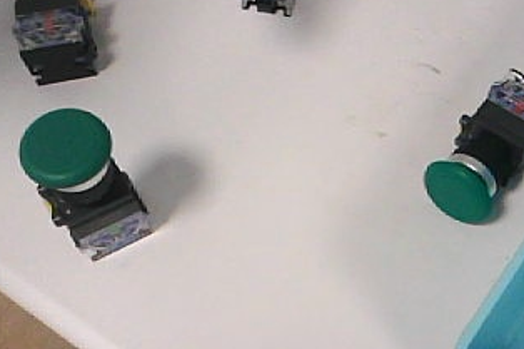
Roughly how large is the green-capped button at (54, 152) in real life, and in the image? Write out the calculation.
True size: about 3.7 cm
Opposite edges: (23, 168), (105, 127)
Size in pixels = sqrt((105 - 23)^2 + (168 - 127)^2) = 92 px
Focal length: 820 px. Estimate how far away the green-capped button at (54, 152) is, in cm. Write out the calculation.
Depth = focal length * true size / size in pixels = 820 * 3.7 / 92 = 33.0 cm
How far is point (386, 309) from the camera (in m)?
0.40
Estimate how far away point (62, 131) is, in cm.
34.5
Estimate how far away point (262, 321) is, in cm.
39.3
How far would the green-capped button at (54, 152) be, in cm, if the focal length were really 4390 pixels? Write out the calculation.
Depth = focal length * true size / size in pixels = 4390 * 3.7 / 92 = 176.6 cm
